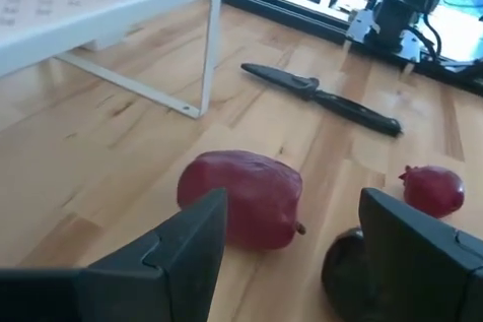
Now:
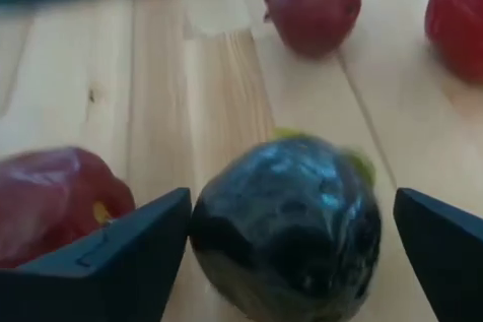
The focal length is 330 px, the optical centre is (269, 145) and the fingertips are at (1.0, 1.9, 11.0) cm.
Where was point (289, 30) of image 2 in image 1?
[413, 193]
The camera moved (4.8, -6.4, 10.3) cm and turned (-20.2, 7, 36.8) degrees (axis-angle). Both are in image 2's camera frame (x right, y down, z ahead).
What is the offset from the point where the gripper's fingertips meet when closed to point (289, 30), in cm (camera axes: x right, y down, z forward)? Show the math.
In image 1: (413, 193)
Lens distortion: small
With the camera's turn undone = (413, 193) rotated by (20.2, -7, -36.8) degrees = (339, -2)
Parallax in x = 339 - 289 = 50 px
Pixels from centre = 339 - 269 = 70 px
Depth = (focal length * move right - pixels from centre * move ahead) / parallax = (330 * 4.8 - 70 * 10.3) / 50 = (1584 - 721) / 50 = 863 / 50 = 17.3 cm
Right of the camera = (x - centre x) * depth / focal length = (289 - 269) * 17.3 / 330 = 1.0 cm
Down from the camera = (y - centre y) * depth / focal length = (30 - 145) * 17.3 / 330 = -6.0 cm
Offset = (right, down, depth) - fingertips = (1.0, -6.0, 17.3) - (1.0, 1.9, 11.0) = (0.0, -7.9, 6.3) cm
If I closed now, would that point be between the fingertips? no
